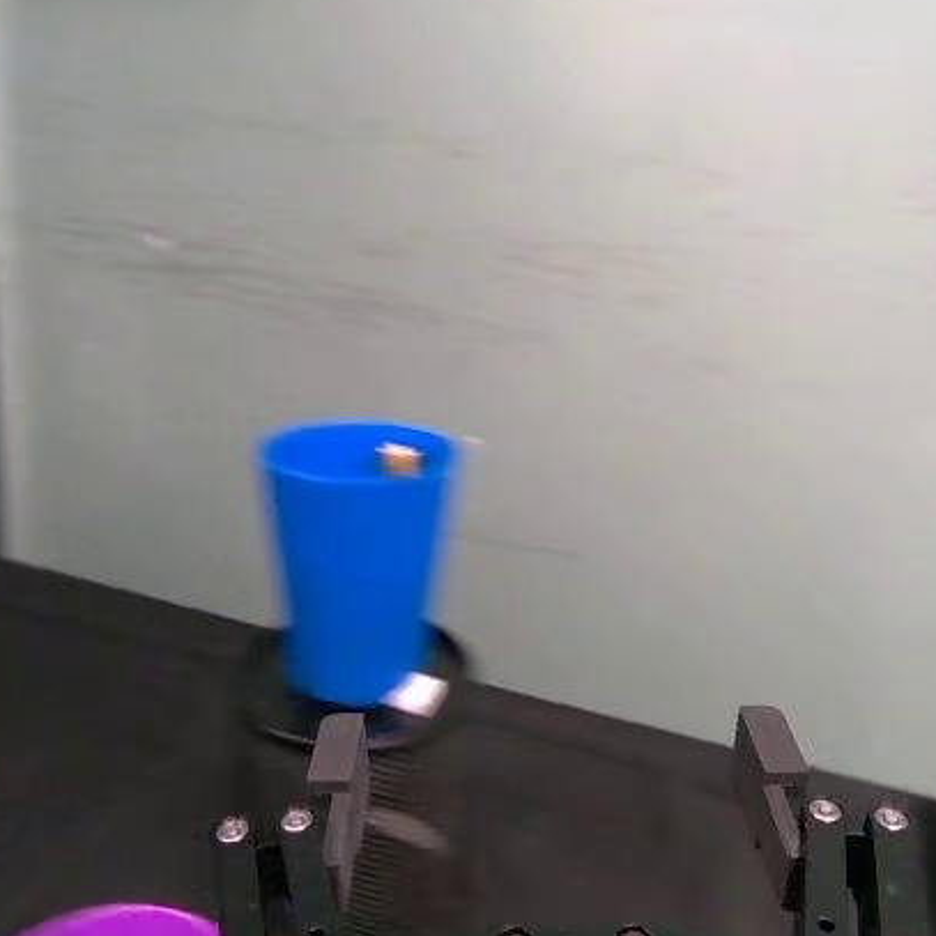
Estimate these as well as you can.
> Actual length of the blue cup at pixel <353, 559>, please. Give it in m. Return JSON.
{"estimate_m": 0.096}
> What depth would a depth sensor at the camera report for the blue cup at pixel <353, 559> (m)? Return JSON.
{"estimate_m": 0.272}
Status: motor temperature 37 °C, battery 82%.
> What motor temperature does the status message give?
37 °C
> How wide is the blue cup at pixel <353, 559> from the gripper's point of view (m)? Return JSON.
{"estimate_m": 0.052}
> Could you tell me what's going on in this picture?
A gripper's two jaws are open over a dark surface, with a blue cup standing on a round black dish in front of a pale wall and a bit of something purple at the bottom edge.
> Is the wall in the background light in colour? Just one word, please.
Yes
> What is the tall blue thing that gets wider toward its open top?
It is a blue cup.
